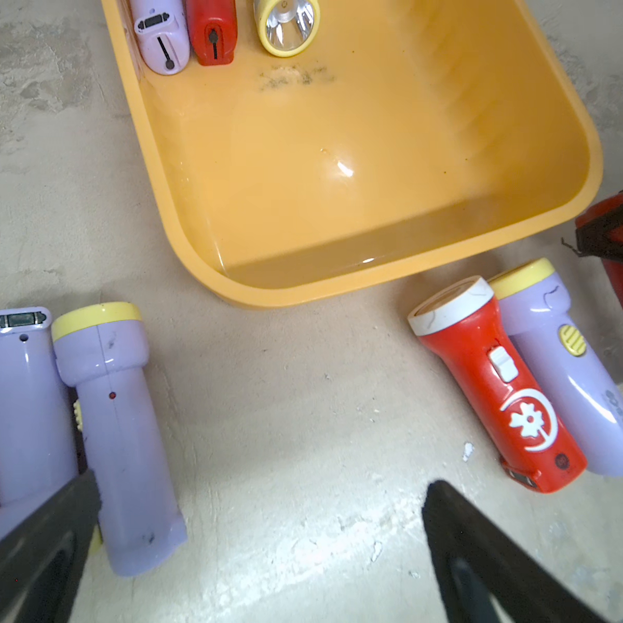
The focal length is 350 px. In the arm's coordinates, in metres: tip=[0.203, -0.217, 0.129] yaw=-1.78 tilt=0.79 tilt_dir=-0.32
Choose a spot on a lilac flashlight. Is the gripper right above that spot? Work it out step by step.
Lilac flashlight: pixel (554, 349)
Spot straight below the gripper: (245, 460)
Offset right in the image ≈ 0.178 m
Offset up in the image ≈ 0.056 m
Image right, in the arm's axes = (cos(yaw), sin(yaw)) = (cos(-1.78), sin(-1.78)) = (-0.208, -0.978)
Image up, in the arm's axes = (-sin(yaw), cos(yaw)) = (0.978, -0.208)
Move = offset right * image right + offset up * image up = 0.178 * (-0.208, -0.978) + 0.056 * (0.978, -0.208) = (0.018, -0.186) m
New position = tip + move = (0.203, -0.217) + (0.018, -0.186) = (0.221, -0.403) m
Length of the move = sqrt(0.018^2 + (-0.186)^2) = 0.187 m
Lined up (within 0.02 m)? 0.187 >= 0.02, so no
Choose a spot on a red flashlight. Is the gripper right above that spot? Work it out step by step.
Red flashlight: pixel (457, 321)
Spot straight below the gripper: (245, 460)
Offset right in the image ≈ 0.115 m
Offset up in the image ≈ 0.069 m
Image right, in the arm's axes = (cos(yaw), sin(yaw)) = (cos(-1.78), sin(-1.78)) = (-0.208, -0.978)
Image up, in the arm's axes = (-sin(yaw), cos(yaw)) = (0.978, -0.208)
Move = offset right * image right + offset up * image up = 0.115 * (-0.208, -0.978) + 0.069 * (0.978, -0.208) = (0.044, -0.127) m
New position = tip + move = (0.203, -0.217) + (0.044, -0.127) = (0.247, -0.344) m
Length of the move = sqrt(0.044^2 + (-0.127)^2) = 0.134 m
Lined up (within 0.02 m)? 0.134 >= 0.02, so no
